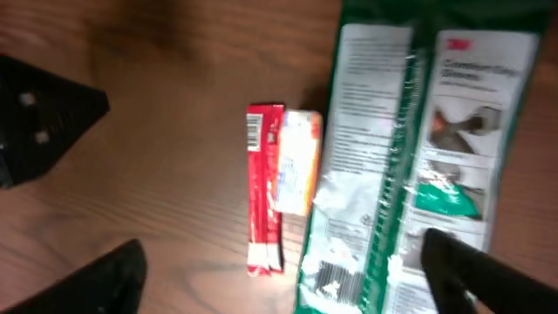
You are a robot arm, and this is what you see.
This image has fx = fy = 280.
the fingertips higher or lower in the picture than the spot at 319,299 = higher
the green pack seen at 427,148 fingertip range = 163 millimeters
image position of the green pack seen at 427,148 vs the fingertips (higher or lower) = higher
